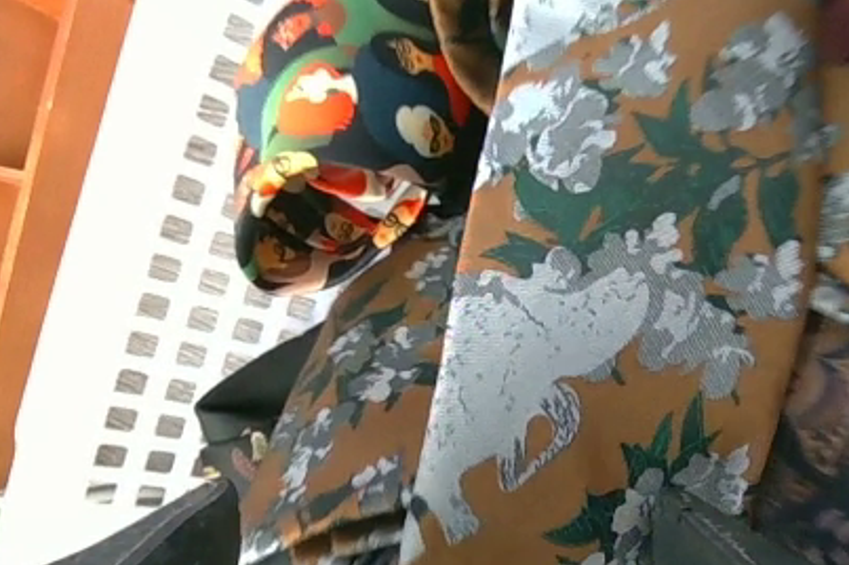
- the fabric at (357, 123) forward offset from the jaw tips along the tool axis: 2.7in
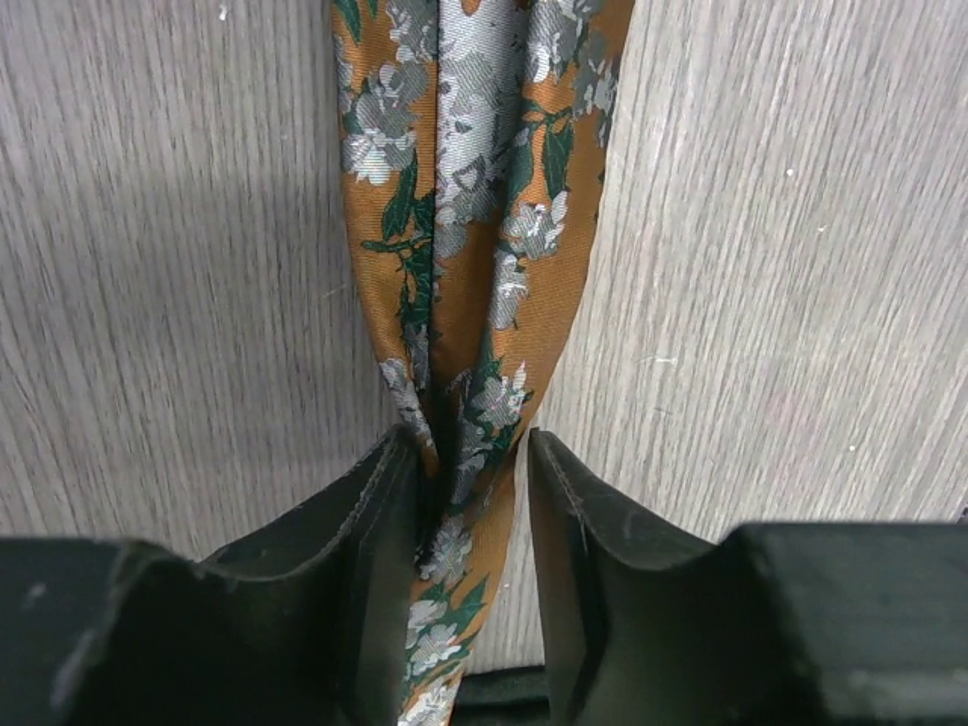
- the rust-and-green fabric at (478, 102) forward offset from the jaw tips along the tool axis: 0.7in
